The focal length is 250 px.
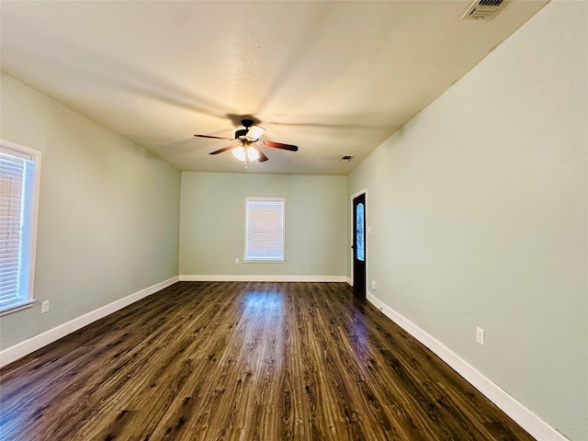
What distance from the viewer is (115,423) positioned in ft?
5.10

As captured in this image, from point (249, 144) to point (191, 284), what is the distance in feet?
12.3

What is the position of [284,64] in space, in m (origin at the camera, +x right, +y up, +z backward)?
(-0.08, 1.27, -2.07)

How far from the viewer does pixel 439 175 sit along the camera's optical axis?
2.50m

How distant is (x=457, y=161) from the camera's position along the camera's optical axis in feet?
7.36

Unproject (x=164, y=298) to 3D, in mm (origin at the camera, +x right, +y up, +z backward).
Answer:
(-2268, -1364, -4469)

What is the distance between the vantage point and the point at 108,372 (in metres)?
2.12

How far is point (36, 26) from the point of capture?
1702 millimetres

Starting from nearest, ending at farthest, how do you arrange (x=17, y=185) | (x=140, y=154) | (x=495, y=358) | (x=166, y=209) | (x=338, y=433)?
(x=338, y=433)
(x=495, y=358)
(x=17, y=185)
(x=140, y=154)
(x=166, y=209)

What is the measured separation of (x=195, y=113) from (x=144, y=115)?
64 centimetres

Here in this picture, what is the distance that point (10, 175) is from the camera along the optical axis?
2295 millimetres

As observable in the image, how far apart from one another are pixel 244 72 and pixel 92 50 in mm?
1133

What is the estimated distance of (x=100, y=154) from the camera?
10.9 feet

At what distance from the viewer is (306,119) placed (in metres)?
3.08

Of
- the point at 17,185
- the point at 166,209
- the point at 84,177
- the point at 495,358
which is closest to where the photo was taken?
the point at 495,358

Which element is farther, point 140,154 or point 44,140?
point 140,154

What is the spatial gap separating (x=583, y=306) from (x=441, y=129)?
178cm

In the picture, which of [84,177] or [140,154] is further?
[140,154]

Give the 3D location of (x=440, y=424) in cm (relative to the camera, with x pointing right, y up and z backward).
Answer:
(90, -126, -156)

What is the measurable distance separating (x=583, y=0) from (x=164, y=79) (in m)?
2.84

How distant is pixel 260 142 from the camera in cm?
327

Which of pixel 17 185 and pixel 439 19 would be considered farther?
pixel 17 185

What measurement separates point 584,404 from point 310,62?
2.65 meters
